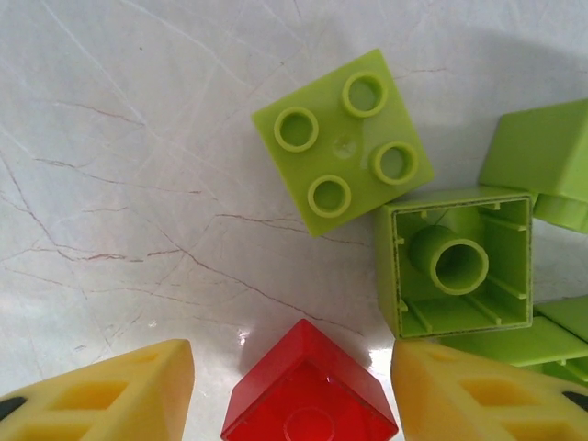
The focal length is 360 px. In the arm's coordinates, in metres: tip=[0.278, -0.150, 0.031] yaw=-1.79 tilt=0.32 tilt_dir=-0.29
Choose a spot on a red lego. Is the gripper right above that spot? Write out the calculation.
Red lego: at (310, 395)
Spot straight below the gripper: (291, 358)
Error right in the picture ≈ 0.005 m
Error up in the picture ≈ -0.008 m
Picture right, in the arm's axes = (cos(yaw), sin(yaw)) = (cos(-1.79), sin(-1.79)) = (-0.217, -0.976)
Picture up, in the arm's axes = (-sin(yaw), cos(yaw)) = (0.976, -0.217)
Move = error right * picture right + error up * picture up = 0.005 * (-0.217, -0.976) + (-0.008) * (0.976, -0.217) = (-0.009, -0.003) m
Target = tip + move = (0.278, -0.150) + (-0.009, -0.003) = (0.269, -0.153) m
Distance to move = sqrt((-0.009)^2 + (-0.003)^2) = 0.009 m
Lined up (within 0.02 m)? 0.009 < 0.02, so yes
